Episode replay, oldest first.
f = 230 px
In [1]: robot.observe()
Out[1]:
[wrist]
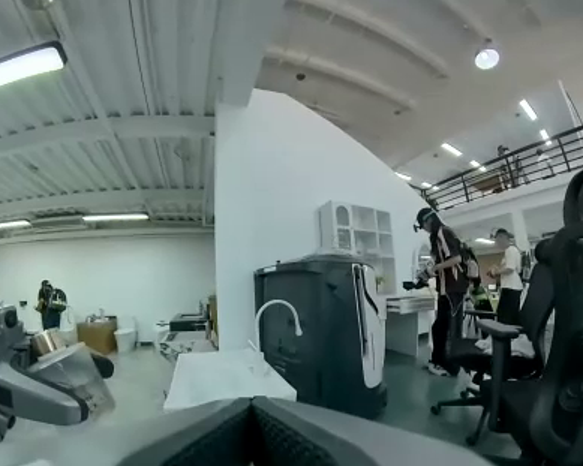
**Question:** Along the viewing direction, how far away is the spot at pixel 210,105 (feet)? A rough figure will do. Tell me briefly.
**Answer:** Somewhere near 6 ft.

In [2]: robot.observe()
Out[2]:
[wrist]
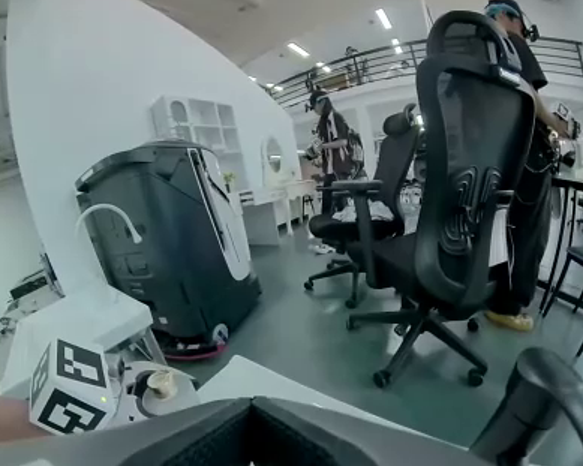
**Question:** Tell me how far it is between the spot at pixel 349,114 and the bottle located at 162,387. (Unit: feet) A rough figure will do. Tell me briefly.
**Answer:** Just about 19 ft.

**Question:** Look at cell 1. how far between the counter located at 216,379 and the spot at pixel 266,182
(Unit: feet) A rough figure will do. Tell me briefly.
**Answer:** About 7 ft.

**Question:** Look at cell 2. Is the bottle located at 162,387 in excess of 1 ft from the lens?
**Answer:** no

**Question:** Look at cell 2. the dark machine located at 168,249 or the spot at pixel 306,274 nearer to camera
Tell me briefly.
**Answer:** The dark machine located at 168,249 is closer.

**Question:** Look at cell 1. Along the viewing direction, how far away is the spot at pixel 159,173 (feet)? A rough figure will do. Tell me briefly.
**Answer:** About 9 ft from the camera.

